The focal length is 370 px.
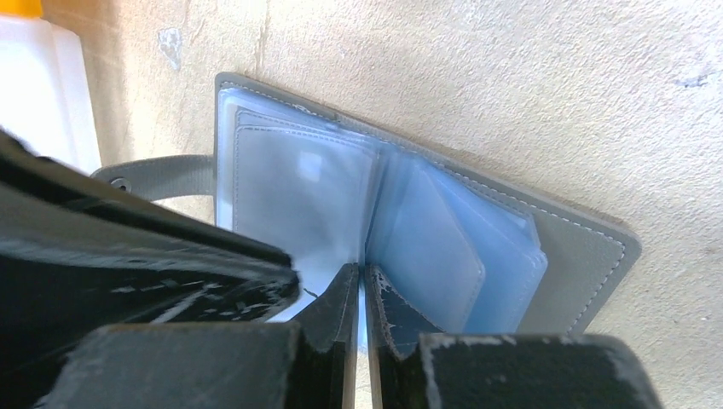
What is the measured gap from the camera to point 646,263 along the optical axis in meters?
0.104

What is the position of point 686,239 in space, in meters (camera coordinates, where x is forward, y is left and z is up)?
(0.098, -0.085, -0.008)

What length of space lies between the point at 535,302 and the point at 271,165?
4.36 inches

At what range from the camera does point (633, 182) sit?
9.9cm

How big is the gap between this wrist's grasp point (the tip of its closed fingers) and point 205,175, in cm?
9.1

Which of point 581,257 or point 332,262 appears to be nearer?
point 581,257

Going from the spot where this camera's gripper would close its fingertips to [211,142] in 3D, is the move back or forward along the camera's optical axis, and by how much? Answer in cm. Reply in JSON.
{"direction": "forward", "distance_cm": 2.6}

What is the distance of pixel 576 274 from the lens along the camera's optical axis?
115 millimetres

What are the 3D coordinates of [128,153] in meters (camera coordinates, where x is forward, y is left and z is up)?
(0.212, 0.139, 0.032)

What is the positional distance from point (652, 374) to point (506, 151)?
84mm

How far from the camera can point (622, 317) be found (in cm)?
11.2

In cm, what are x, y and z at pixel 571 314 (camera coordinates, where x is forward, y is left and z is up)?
(11.9, -6.6, -3.4)

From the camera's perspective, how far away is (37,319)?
0.257 ft

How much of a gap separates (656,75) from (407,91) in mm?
65

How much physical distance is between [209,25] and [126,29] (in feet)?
0.190

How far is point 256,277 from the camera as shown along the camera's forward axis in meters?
0.111

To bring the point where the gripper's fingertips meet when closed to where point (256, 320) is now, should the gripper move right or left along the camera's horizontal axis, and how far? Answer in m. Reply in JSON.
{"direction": "left", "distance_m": 0.035}

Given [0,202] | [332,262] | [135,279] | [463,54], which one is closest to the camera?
[0,202]

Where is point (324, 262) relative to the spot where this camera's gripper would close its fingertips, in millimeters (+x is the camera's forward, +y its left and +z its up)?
(6, 16, 4)

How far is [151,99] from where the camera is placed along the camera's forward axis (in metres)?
0.185

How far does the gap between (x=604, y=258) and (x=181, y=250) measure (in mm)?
119

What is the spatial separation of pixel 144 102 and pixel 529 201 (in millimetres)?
188

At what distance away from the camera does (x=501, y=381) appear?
3.0 centimetres

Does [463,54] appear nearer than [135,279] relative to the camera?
No

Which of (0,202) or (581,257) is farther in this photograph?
(581,257)

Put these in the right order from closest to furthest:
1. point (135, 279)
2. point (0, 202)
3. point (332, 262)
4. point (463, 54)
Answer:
point (0, 202) < point (135, 279) < point (463, 54) < point (332, 262)

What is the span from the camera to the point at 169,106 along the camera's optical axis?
180 millimetres
